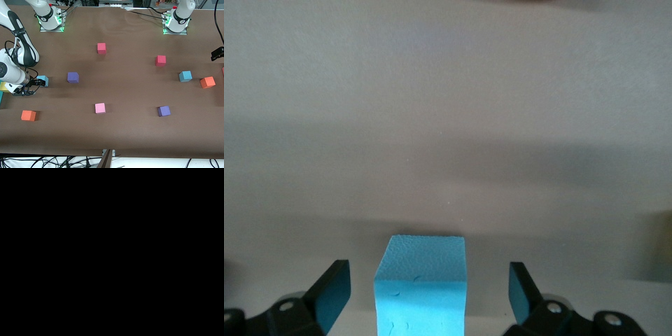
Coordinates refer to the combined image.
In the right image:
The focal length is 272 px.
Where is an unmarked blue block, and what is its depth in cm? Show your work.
Position in the image: (421, 283)
Endpoints: (373, 285), (466, 285)
Size in the image = 466 - 373 = 93 px
True size ≈ 5.7 cm
Depth = focal length · true size / size in the image = 272 · 5.7 / 93 = 16.7 cm
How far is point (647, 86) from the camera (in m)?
0.19
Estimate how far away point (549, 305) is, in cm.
10.5
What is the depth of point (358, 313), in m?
0.24
